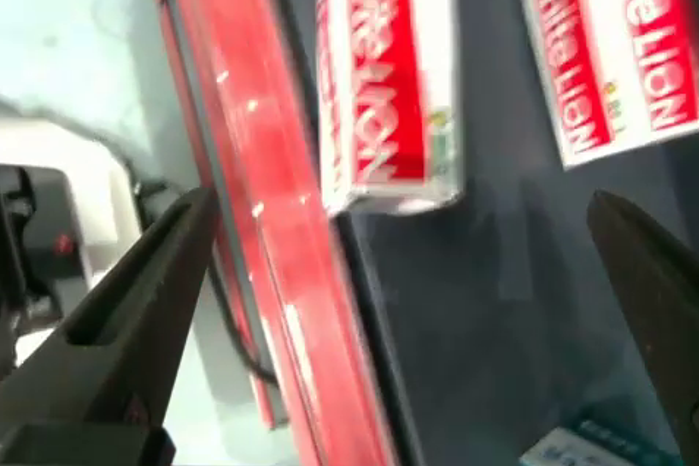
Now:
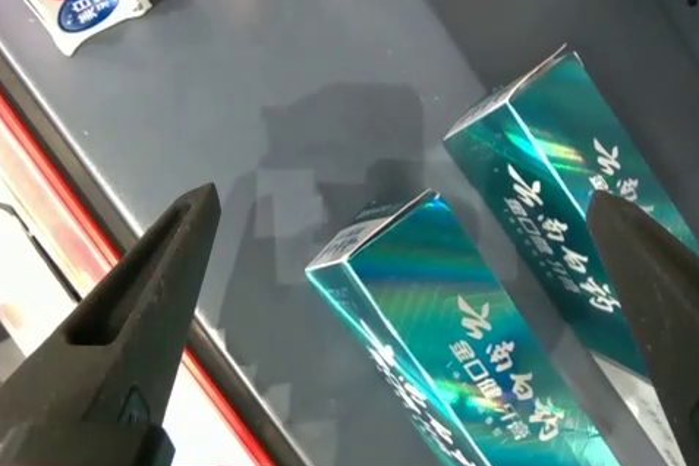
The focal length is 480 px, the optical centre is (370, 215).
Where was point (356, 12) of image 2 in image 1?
hidden
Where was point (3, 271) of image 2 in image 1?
[101, 217]
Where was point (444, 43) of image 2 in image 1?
hidden
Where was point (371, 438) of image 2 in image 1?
out of view
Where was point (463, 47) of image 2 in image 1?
out of view
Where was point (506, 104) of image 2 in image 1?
out of view
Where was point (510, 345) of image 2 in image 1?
out of view
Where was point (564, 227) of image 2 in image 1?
out of view
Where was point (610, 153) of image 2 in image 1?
out of view
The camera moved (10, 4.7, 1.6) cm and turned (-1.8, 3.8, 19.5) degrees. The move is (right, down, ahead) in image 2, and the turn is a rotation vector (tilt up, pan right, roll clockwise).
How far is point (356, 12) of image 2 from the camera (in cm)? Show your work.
In image 1: hidden, so can't triangulate
Depth by eye ≈ 21.3 cm
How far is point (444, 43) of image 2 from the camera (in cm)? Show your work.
In image 1: hidden, so can't triangulate
Depth by eye ≈ 22.2 cm
